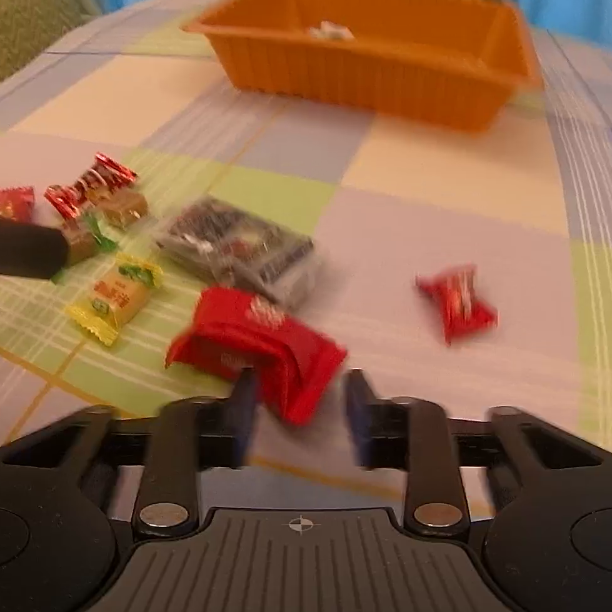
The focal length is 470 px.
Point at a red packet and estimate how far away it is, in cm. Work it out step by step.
Pixel: (252, 342)
Edge pixels: (191, 322), (327, 388)
Span in pixels = sqrt((327 - 191)^2 + (388 - 322)^2) = 151 px
Real span: about 4.8 cm
Depth = focal length * real span / span in pixels = 470 * 4.8 / 151 = 14.9 cm
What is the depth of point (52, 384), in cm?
17.8
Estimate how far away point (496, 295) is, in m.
0.219
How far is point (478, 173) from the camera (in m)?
0.297
